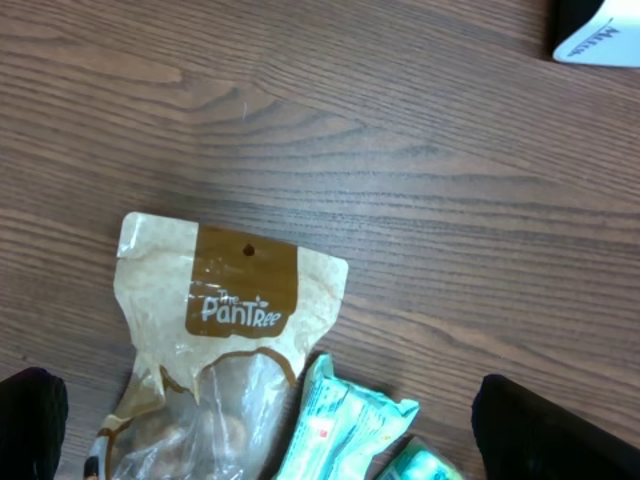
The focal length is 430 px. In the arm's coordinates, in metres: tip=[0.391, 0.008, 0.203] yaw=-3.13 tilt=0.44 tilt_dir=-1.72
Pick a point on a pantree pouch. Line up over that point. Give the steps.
Pantree pouch: pixel (230, 295)
Going straight down, the gripper lands at: (243, 293)
Offset right in the image: about -0.008 m
Offset up in the image: about -0.001 m
Image right, in the arm's axes = (cos(yaw), sin(yaw)) = (cos(-3.13), sin(-3.13)) = (-1.000, -0.012)
Image up, in the arm's axes = (-sin(yaw), cos(yaw)) = (0.012, -1.000)
Move = offset right * image right + offset up * image up = -0.008 * (-1.000, -0.012) + (-0.001) * (0.012, -1.000) = (0.008, 0.001) m
Target = tip + move = (0.391, 0.008) + (0.008, 0.001) = (0.399, 0.009) m
Length of the move = sqrt(0.008^2 + 0.001^2) = 0.008 m
Lined up before moving (within 0.02 m)? 0.008 < 0.02, so yes
